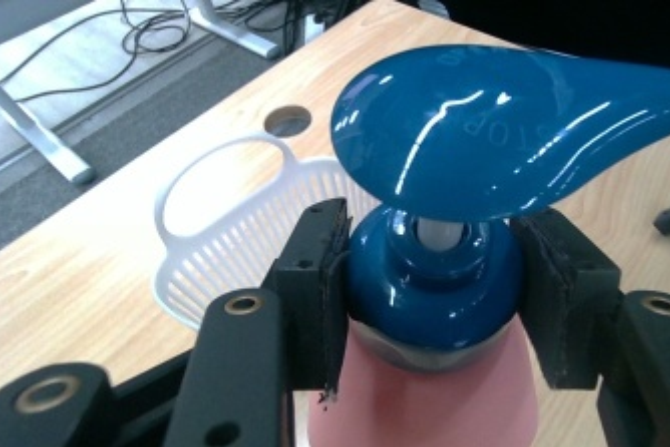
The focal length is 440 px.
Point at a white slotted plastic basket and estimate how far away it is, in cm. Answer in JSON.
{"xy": [219, 259], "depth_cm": 27.5}
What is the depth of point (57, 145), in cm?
135.4
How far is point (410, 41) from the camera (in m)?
0.518
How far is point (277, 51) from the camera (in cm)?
163.7
